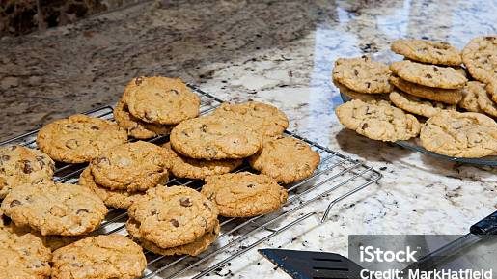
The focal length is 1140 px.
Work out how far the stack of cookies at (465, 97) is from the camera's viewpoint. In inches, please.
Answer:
50.2in
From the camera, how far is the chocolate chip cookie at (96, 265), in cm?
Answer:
97.9cm
